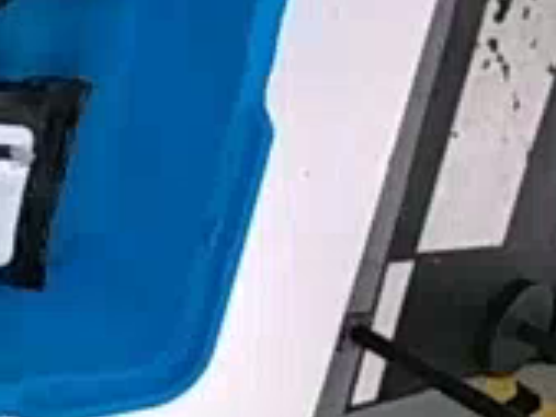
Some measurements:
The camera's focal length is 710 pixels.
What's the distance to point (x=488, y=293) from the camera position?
About 227.1 centimeters.
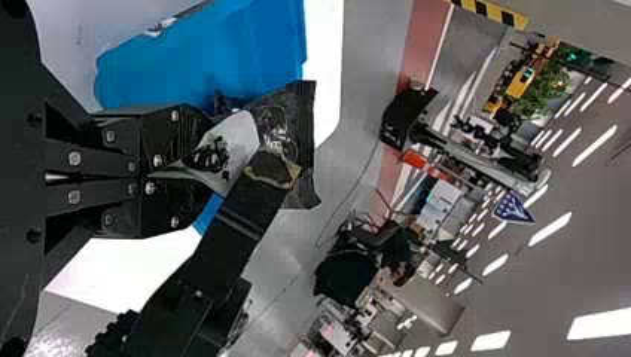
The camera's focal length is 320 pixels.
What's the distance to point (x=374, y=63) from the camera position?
About 255.2 centimeters.
